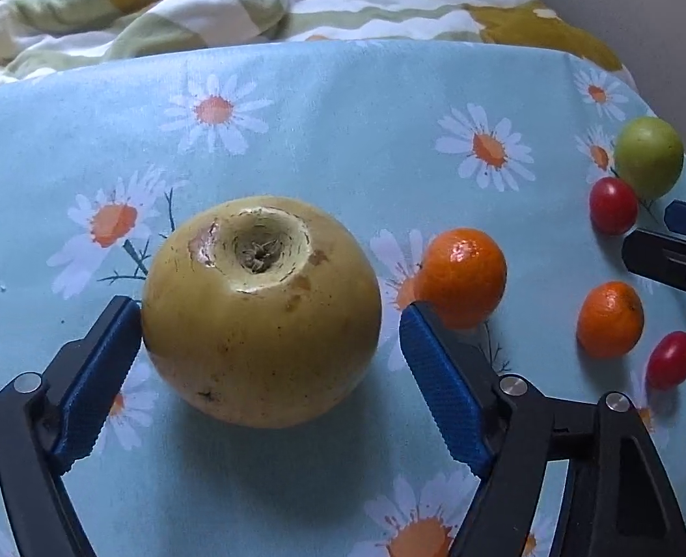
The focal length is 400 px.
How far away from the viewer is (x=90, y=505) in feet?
0.36

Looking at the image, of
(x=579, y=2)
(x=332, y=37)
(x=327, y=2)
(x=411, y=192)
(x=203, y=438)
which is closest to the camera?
(x=203, y=438)

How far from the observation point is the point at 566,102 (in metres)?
0.24

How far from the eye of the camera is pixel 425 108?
0.669 ft

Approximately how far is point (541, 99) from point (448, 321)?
7.29 inches

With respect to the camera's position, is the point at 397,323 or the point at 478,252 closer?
the point at 478,252

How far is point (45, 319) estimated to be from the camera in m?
0.13

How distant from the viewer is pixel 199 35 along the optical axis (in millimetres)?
353

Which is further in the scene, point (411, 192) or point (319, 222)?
point (411, 192)

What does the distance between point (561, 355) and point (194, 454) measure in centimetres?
16.1

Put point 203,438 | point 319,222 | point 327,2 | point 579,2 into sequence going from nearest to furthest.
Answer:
1. point 319,222
2. point 203,438
3. point 327,2
4. point 579,2

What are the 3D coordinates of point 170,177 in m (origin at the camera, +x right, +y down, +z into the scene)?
(-0.075, -0.043, 0.161)

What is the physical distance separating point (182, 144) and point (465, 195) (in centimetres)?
13.8

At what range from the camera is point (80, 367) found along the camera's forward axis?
0.240 feet

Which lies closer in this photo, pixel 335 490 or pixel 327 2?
pixel 335 490

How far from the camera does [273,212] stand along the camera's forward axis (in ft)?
0.34

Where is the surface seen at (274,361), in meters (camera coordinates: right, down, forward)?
(-0.015, 0.019, 0.091)

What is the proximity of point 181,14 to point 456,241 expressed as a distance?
39.0 centimetres

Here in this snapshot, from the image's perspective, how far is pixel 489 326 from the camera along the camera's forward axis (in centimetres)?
16.7

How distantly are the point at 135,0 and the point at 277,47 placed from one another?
0.41 metres

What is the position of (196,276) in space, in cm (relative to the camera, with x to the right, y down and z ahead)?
(-3.4, 0.0, 9.1)

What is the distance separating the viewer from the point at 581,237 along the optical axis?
0.640ft

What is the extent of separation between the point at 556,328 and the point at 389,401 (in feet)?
0.29
